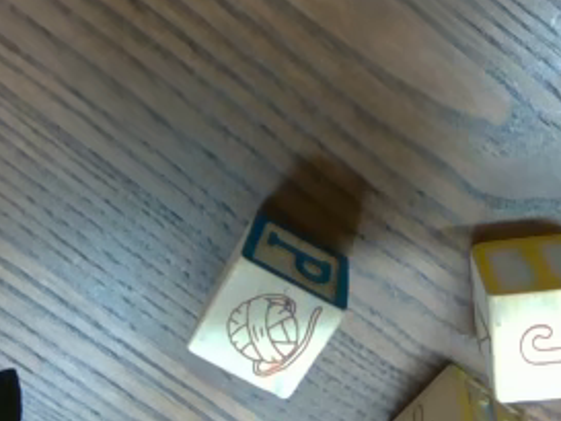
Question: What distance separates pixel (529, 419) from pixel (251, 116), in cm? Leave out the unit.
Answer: 12.5

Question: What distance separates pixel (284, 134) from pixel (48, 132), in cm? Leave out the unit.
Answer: 6.6

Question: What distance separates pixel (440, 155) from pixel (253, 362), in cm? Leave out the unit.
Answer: 7.2

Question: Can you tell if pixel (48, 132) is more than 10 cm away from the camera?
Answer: Yep

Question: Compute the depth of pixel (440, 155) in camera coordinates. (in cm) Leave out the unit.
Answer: 17.6

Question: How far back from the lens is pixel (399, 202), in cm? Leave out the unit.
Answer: 18.3

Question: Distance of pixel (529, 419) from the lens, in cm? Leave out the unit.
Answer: 20.3

